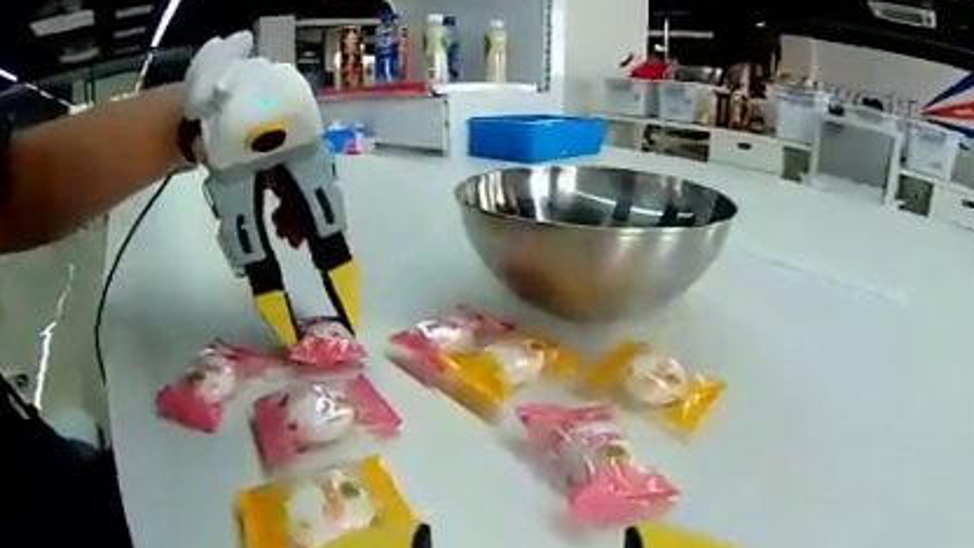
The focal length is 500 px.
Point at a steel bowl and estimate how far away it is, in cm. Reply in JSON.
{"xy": [593, 242], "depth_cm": 26.5}
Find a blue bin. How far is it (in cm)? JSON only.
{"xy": [542, 137], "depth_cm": 99.3}
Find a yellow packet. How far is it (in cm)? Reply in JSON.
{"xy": [293, 516], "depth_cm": 16.1}
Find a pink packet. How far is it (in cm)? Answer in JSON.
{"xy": [303, 418], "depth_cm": 21.8}
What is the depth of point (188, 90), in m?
0.22
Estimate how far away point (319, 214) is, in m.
0.31
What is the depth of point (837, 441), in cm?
22.3
